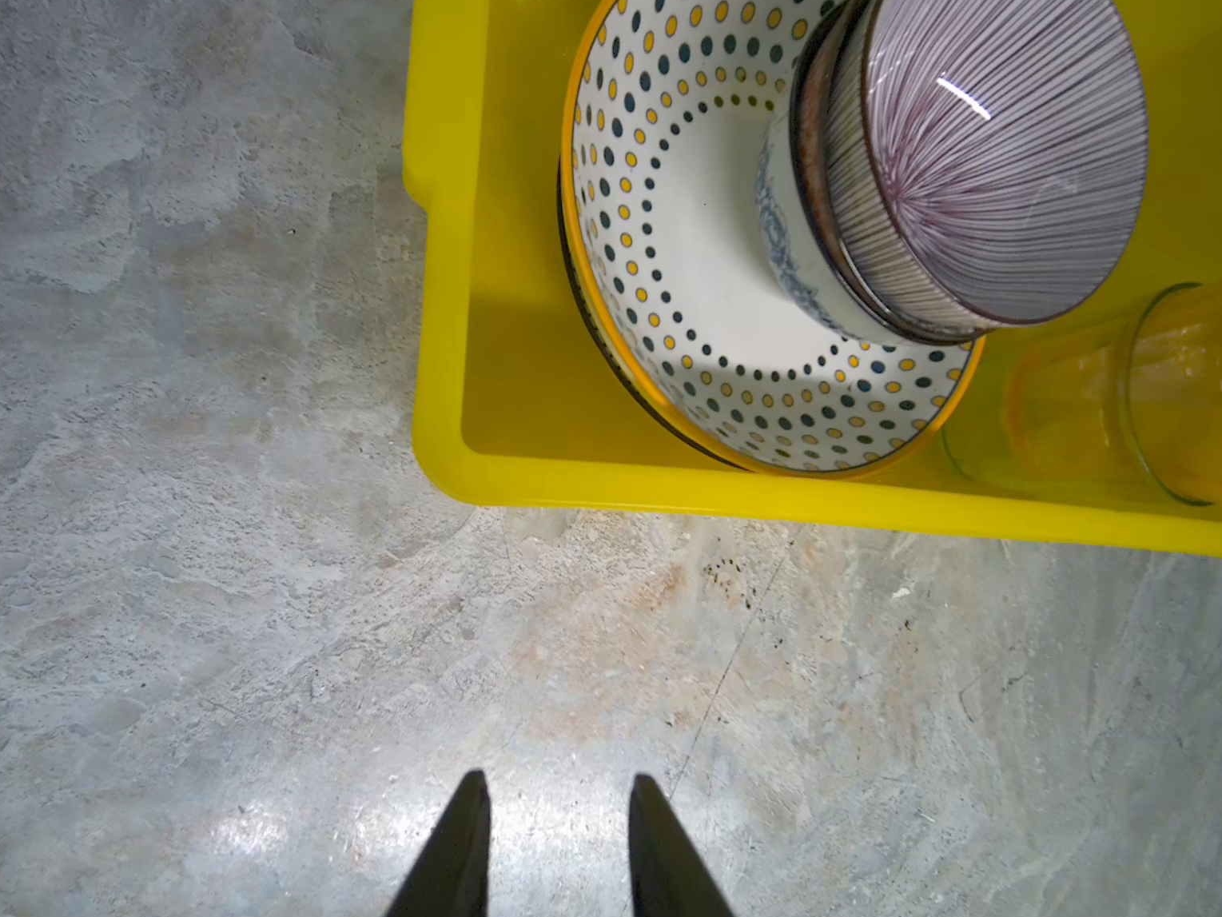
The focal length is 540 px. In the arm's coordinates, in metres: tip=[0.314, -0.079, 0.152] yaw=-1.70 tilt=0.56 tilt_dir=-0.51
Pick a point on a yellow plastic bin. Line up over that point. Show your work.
Yellow plastic bin: pixel (479, 83)
Spot straight below the gripper: (472, 632)
Gap right in the picture ≈ -0.009 m
Gap up in the picture ≈ 0.154 m
Picture right, in the arm's axes = (cos(yaw), sin(yaw)) = (cos(-1.70), sin(-1.70)) = (-0.129, -0.992)
Picture up, in the arm's axes = (-sin(yaw), cos(yaw)) = (0.992, -0.129)
Move = gap right × picture right + gap up × picture up = -0.009 × (-0.129, -0.992) + 0.154 × (0.992, -0.129) = (0.154, -0.011) m
Target = tip + move = (0.314, -0.079) + (0.154, -0.011) = (0.468, -0.090) m
Length of the move = √(0.154² + (-0.011)²) = 0.154 m
Lined up before moving (within 0.02 m)? 0.154 ≥ 0.02, so no
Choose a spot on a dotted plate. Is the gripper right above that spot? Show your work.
Dotted plate: pixel (788, 396)
Spot straight below the gripper: (472, 632)
Gap right in the picture ≈ 0.134 m
Gap up in the picture ≈ 0.096 m
Picture right, in the arm's axes = (cos(yaw), sin(yaw)) = (cos(-1.70), sin(-1.70)) = (-0.129, -0.992)
Picture up, in the arm's axes = (-sin(yaw), cos(yaw)) = (0.992, -0.129)
Move = gap right × picture right + gap up × picture up = 0.134 × (-0.129, -0.992) + 0.096 × (0.992, -0.129) = (0.078, -0.145) m
Target = tip + move = (0.314, -0.079) + (0.078, -0.145) = (0.392, -0.224) m
Length of the move = √(0.078² + (-0.145)²) = 0.165 m
Lined up (within 0.02 m)? 0.165 ≥ 0.02, so no
